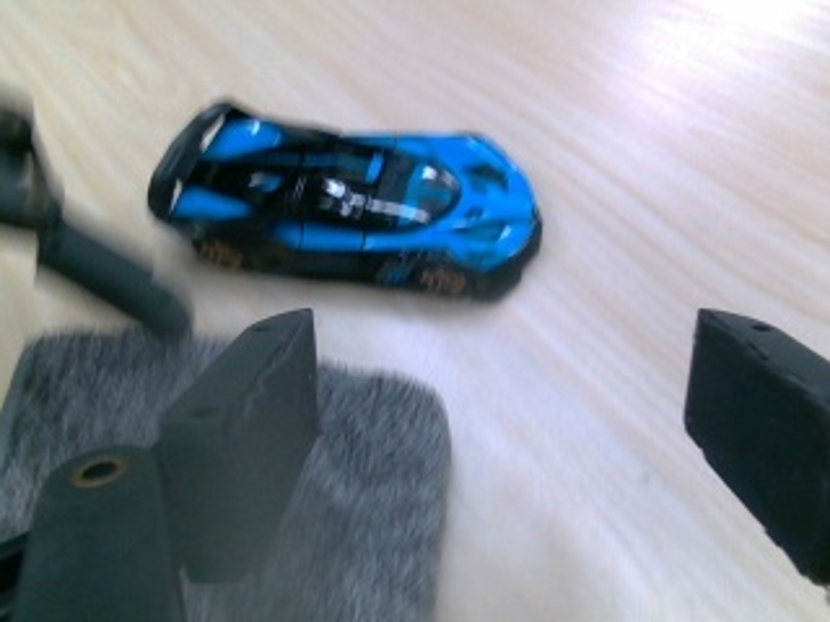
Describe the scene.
A blue and black toy sports car sits on a pale wood-grain surface, near a fuzzy dark grey piece of fabric. Two dark gripper jaws reach in from the left and right, and a blurry black rod-like object is at the left edge. Bright light reflects off the surface at the top right.
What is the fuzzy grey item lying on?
It is lying on a light wood-grain surface.
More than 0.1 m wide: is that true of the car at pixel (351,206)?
No
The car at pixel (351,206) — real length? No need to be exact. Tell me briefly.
Estimated 0.15 m.
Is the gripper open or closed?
The gripper is open, with a wide gap between its jaws.
